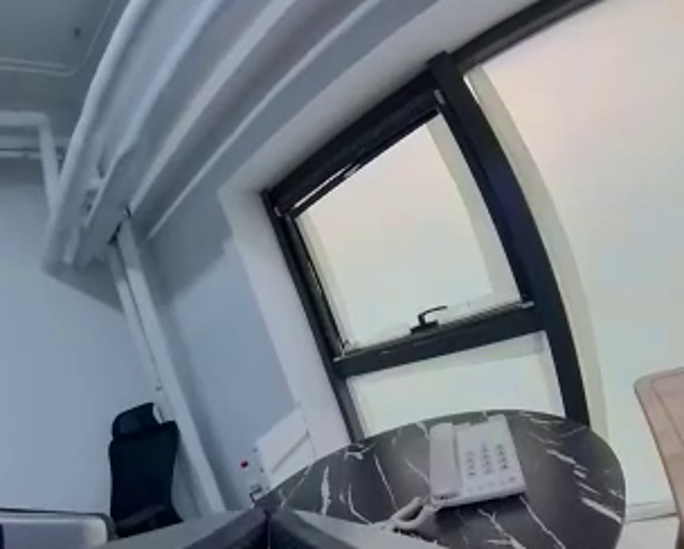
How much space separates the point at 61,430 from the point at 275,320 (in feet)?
4.410

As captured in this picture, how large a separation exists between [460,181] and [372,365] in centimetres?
79.2

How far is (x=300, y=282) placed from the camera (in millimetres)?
1557

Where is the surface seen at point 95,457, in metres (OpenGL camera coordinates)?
(-1.323, -0.960, -1.353)

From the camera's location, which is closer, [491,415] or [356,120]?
[491,415]

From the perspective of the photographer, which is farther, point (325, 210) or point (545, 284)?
point (325, 210)

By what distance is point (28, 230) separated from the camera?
1585 millimetres

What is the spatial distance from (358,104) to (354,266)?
0.644 meters

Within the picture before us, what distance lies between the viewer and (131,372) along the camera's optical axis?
1723mm

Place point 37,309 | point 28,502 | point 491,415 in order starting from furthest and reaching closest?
point 37,309, point 28,502, point 491,415

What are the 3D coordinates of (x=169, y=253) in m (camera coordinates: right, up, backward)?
(-0.923, 0.145, -1.719)

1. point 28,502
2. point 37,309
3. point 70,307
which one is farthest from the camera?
point 70,307

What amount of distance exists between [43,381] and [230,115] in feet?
5.425

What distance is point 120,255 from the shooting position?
1.620 m

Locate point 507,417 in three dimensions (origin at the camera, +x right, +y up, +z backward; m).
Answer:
(0.430, -0.339, -0.791)

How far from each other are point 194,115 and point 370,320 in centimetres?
110.0

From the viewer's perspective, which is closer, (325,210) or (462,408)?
(462,408)

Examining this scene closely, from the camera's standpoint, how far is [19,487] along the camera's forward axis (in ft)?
3.254

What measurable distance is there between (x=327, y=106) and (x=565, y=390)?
1.204m

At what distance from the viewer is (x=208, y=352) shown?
5.248 feet

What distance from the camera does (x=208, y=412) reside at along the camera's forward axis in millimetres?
1680

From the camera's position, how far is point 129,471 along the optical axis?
1332 millimetres

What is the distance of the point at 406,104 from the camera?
1.229m
